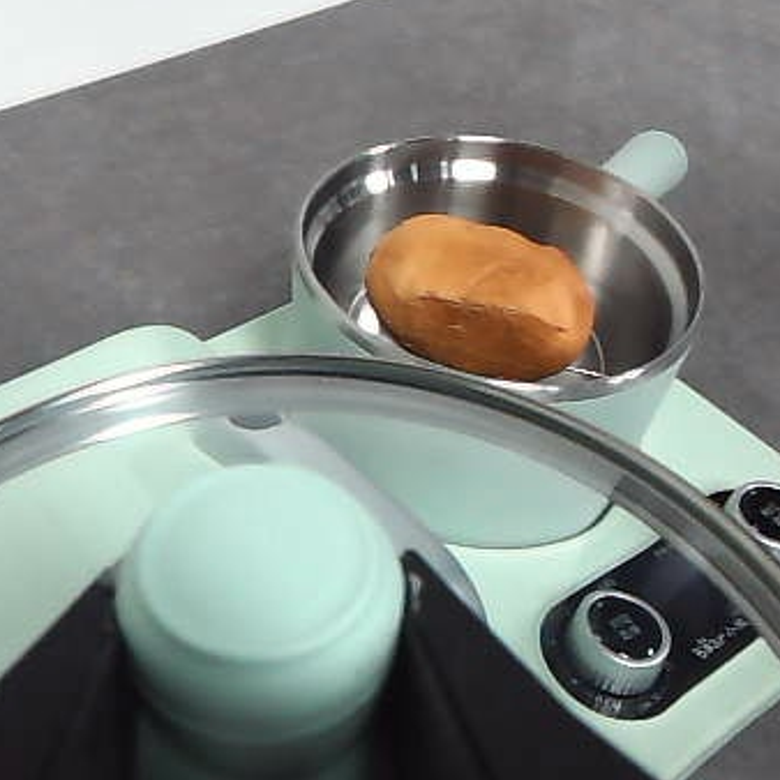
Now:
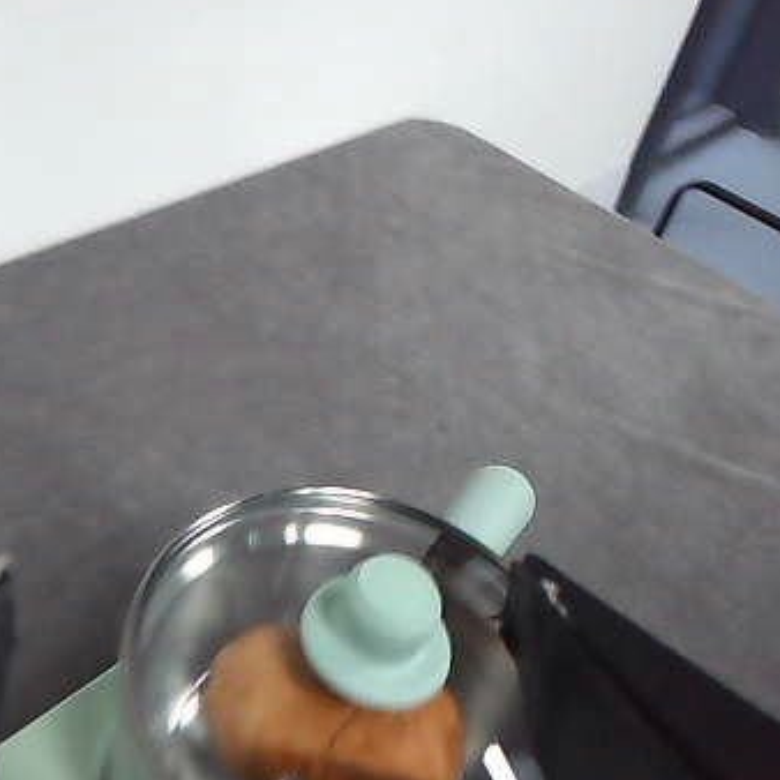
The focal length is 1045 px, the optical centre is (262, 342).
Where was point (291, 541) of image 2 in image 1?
[445, 177]
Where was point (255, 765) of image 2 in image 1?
[404, 301]
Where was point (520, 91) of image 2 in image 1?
out of view
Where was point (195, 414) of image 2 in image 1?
hidden
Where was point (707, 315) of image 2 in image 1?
out of view
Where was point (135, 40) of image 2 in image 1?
out of view
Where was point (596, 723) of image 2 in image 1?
on the gripper
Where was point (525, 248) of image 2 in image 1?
[732, 21]
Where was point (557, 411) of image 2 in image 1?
[749, 157]
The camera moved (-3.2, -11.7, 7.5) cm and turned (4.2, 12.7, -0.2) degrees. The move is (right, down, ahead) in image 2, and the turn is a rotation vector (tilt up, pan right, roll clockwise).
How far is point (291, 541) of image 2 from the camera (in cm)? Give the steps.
Same point in image 1: (445, 177)
Lens distortion: small
Corrected for the turn = (445, 177) rotated by (-4.2, -12.7, 0.2) degrees = (211, 257)
Disparity in y = 257 - 541 = -284 px
Pixels from centre = 257 - 342 = -85 px
Depth = (focal length × move down - pixels from centre × move ahead) / disparity = (1045 × (-11.7) - (-85) × 7.5) / (-284) = (-12226.5 - (-637.5)) / (-284) = -11589 / (-284) = 40.8 cm
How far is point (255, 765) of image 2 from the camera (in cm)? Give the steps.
Same point in image 1: (404, 301)
Lens distortion: small
Corrected for the turn = (404, 301) rotated by (-4.2, -12.7, 0.2) degrees = (171, 378)
Disparity in y = 378 - 765 = -387 px
Pixels from centre = 378 - 342 = 36 px
Depth = (focal length × move down - pixels from centre × move ahead) / disparity = (1045 × (-11.7) - 36 × 7.5) / (-387) = (-12226.5 - 270) / (-387) = -12496.5 / (-387) = 32.3 cm
